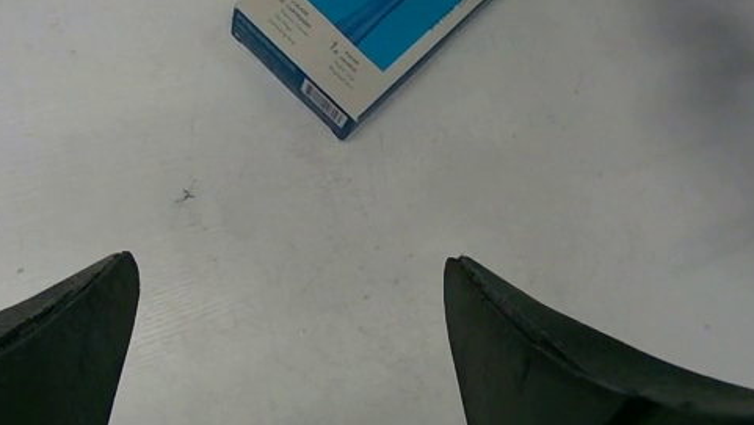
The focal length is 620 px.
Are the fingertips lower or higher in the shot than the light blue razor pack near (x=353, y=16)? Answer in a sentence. The fingertips are lower in the shot.
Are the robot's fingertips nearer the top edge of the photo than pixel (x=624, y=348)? Yes.
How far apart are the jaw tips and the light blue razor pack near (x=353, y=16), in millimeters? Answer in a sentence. The straight-line distance between the gripper tips and the light blue razor pack near (x=353, y=16) is 304 mm.
